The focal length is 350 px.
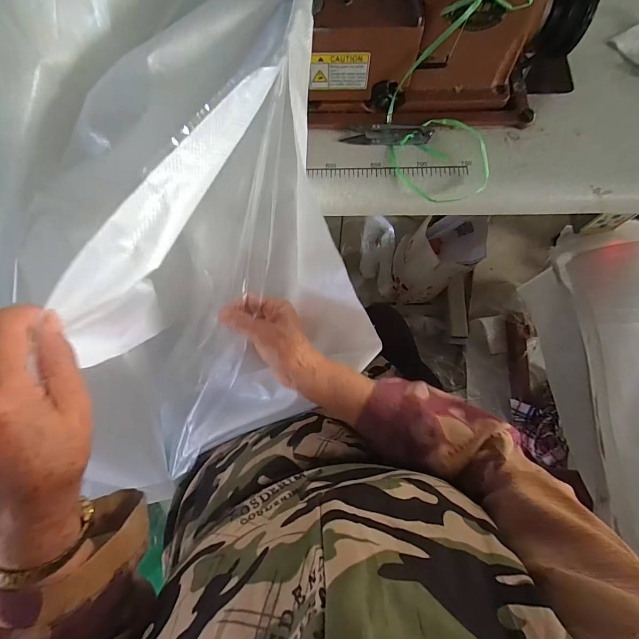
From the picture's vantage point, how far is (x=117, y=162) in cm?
32.9

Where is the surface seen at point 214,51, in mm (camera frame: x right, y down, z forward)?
(-98, -251, 324)

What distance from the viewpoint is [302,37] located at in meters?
0.308

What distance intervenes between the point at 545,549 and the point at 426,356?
2.796ft

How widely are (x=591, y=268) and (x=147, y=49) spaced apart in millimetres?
647

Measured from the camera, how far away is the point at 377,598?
15.4 centimetres

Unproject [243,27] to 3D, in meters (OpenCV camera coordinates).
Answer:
(-0.071, -0.273, 0.325)

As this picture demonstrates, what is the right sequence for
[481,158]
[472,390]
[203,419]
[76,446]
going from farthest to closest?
[472,390], [203,419], [481,158], [76,446]

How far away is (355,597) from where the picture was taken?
5.94 inches

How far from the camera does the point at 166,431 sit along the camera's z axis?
488 millimetres

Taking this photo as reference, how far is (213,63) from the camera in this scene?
0.327 meters

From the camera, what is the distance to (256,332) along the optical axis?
35.9 centimetres

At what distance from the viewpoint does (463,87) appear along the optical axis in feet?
1.307

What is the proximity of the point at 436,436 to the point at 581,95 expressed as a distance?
0.440m

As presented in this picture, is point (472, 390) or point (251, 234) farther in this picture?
point (472, 390)

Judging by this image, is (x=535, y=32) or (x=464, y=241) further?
(x=464, y=241)

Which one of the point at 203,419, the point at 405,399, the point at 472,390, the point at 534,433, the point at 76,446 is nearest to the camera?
the point at 76,446

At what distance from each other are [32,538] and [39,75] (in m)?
0.375

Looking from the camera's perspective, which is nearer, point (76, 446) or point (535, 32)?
point (76, 446)

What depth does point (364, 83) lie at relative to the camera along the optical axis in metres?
0.376

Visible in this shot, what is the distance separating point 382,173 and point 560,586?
37.7cm

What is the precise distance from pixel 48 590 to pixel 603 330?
0.664 meters

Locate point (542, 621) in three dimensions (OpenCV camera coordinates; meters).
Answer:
(0.110, 0.149, 0.171)
